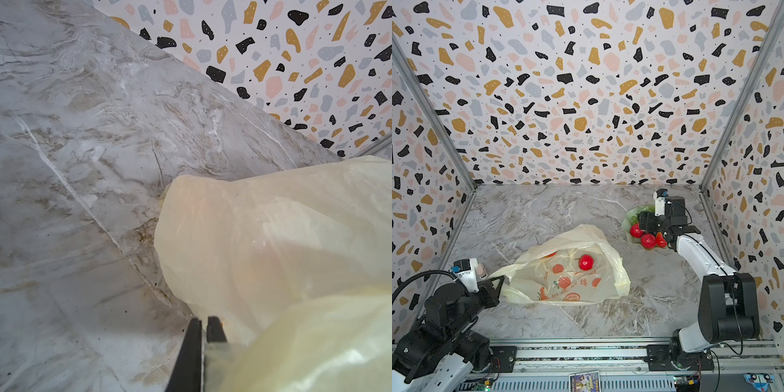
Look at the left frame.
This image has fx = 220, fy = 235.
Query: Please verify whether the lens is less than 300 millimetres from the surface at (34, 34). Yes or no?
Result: No.
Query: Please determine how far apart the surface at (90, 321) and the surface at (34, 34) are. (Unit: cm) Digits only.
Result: 41.1
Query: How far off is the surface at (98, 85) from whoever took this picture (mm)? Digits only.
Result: 383
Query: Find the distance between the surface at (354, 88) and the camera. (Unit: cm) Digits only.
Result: 65.1
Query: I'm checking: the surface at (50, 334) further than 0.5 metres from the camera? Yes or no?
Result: No.
